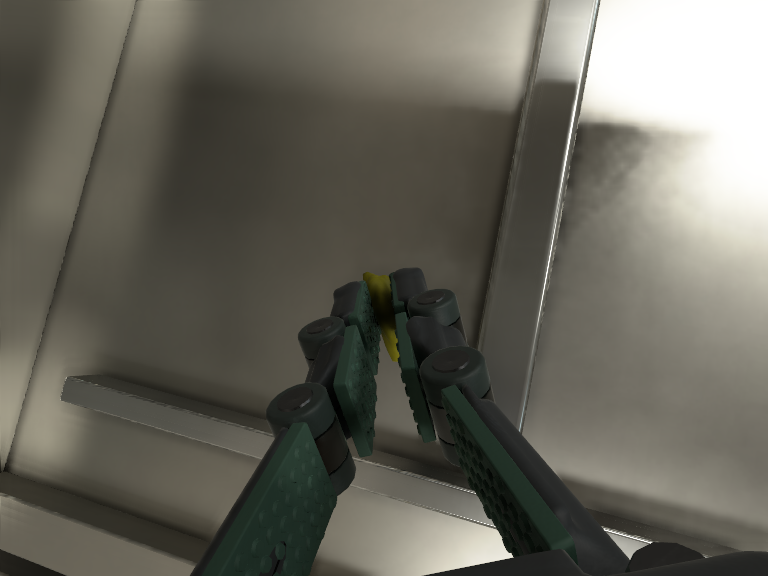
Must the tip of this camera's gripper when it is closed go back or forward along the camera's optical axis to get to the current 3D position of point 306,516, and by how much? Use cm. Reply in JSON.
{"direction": "back", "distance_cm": 7.1}

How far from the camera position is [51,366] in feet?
1.007

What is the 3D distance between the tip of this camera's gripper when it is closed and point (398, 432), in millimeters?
110

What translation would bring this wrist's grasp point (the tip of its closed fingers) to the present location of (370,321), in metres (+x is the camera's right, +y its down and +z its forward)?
(-0.005, -0.001, 0.000)

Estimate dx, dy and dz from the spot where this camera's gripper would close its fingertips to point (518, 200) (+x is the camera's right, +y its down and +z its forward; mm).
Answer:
(70, -59, 73)

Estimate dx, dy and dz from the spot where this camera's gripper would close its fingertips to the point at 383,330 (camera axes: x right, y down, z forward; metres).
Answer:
(-0.001, 0.004, 0.013)

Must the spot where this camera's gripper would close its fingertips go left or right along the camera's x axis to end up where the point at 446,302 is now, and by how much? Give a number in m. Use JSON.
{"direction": "right", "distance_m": 0.019}

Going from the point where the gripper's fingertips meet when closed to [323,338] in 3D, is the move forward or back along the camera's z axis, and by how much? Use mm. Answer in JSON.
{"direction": "back", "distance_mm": 26}

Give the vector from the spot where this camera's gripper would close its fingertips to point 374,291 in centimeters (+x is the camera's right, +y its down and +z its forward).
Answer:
(-0.4, -1.2, 1.5)

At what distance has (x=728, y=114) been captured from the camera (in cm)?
24.5

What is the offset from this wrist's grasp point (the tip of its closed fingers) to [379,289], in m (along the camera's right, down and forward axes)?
(-0.002, -0.013, 0.014)

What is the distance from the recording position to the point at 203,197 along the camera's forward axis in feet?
0.988

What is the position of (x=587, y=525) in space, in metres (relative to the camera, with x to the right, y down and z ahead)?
(0.031, 0.036, 0.070)

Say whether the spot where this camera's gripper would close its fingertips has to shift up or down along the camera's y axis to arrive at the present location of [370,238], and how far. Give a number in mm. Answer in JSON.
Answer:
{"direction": "up", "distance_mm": 43}

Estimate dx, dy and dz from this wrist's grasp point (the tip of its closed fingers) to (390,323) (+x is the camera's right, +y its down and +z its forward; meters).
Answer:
(0.002, 0.001, 0.011)

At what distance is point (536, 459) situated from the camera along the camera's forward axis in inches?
3.36

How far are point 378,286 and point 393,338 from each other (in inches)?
0.85

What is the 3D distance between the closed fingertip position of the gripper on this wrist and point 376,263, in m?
0.106
